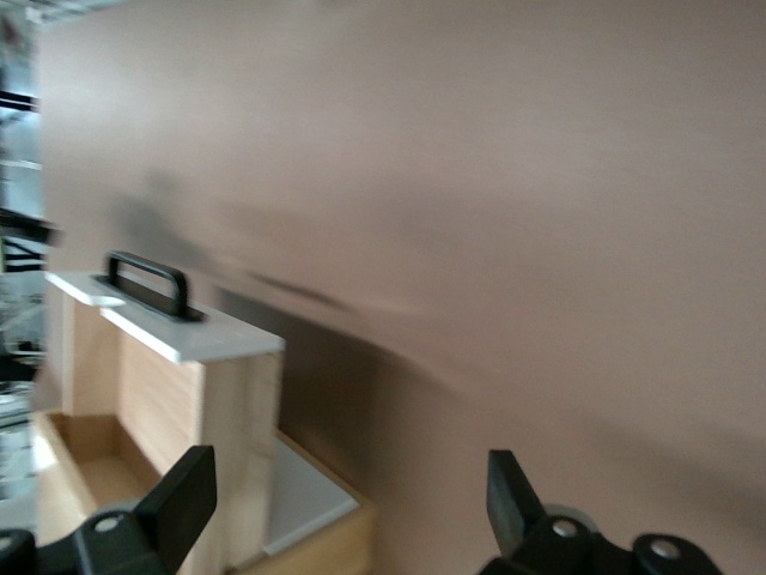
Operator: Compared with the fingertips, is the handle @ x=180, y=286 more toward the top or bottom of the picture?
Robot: top
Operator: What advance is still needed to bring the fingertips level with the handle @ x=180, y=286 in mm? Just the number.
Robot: 228
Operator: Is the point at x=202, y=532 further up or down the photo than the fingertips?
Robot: down
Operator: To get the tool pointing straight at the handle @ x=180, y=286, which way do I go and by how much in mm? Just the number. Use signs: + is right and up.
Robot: [-159, 36]
